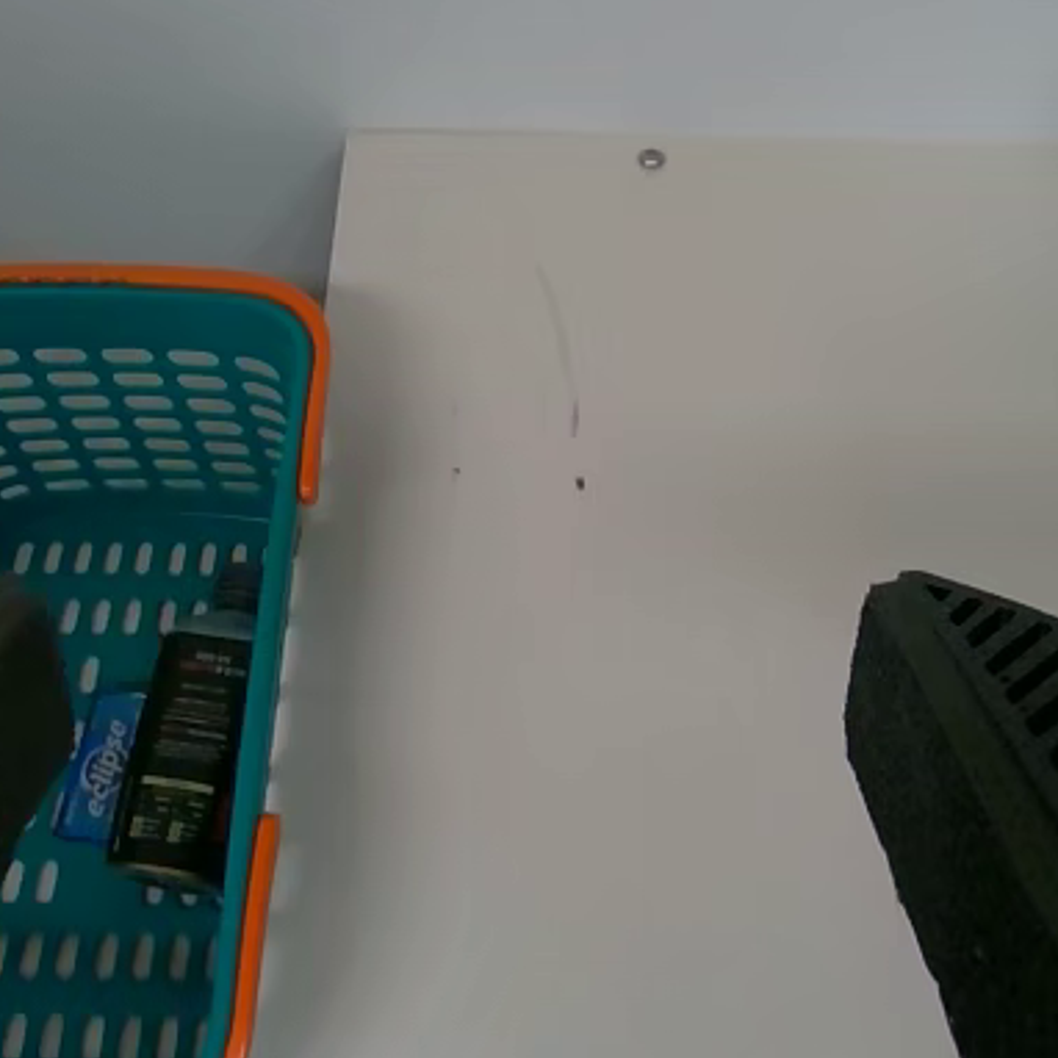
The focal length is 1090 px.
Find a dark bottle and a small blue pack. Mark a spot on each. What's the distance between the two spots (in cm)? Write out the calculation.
Dark bottle: pixel (175, 815), depth ≈ 50.2 cm
Small blue pack: pixel (101, 760), depth ≈ 55.7 cm
Offset in the image plane ≈ 5.9 cm
Depth offset = 55.7 - 50.2 = 5.5 cm
Total distance = √(offset in the image plane² + depth offset²) = √(5.9² + 5.5²) = 8.1 cm
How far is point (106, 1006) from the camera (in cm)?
52.2
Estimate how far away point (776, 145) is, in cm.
60.5
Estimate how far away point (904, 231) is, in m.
0.578
